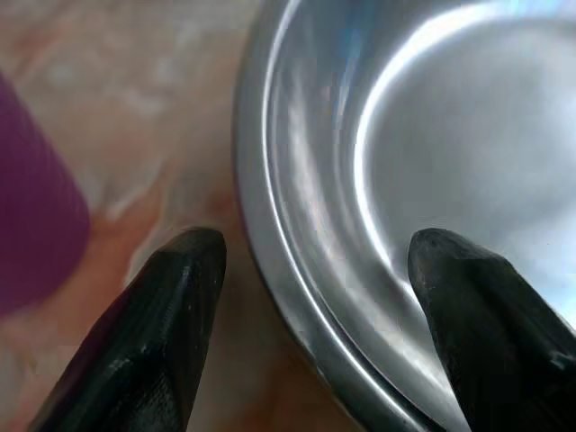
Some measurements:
Q1. Please tell me the depth of the spot at (x=423, y=214) as seen from the camera. (Unit: cm) Reply in plain English.
A1. From where the picture was taken, the spot at (x=423, y=214) is about 12.0 centimeters away.

Q2. Need the farther of the spot at (x=168, y=14) and the spot at (x=550, y=248) from the camera. Reply in plain English.
A2. Out of the spot at (x=168, y=14) and the spot at (x=550, y=248), the one further from the camera is the spot at (x=168, y=14).

Q3. When you look at this photo, can you tell me which of the two, the spot at (x=204, y=123) or the spot at (x=121, y=276), is positioned farther away from the camera that took it? Reply in plain English.
A3. Of the two, the spot at (x=204, y=123) and the spot at (x=121, y=276), the farther is the spot at (x=204, y=123).

Q4. what is distance of the spot at (x=502, y=75) to the camera
(Unit: cm) Reply in plain English.
A4. The spot at (x=502, y=75) sits 13.7 centimeters from the camera.

Q5. Can you tell how far the spot at (x=501, y=67) is from the camera, in cm? Reply in plain English.
A5. Looking through the camera, the spot at (x=501, y=67) is about 13.7 centimeters away.

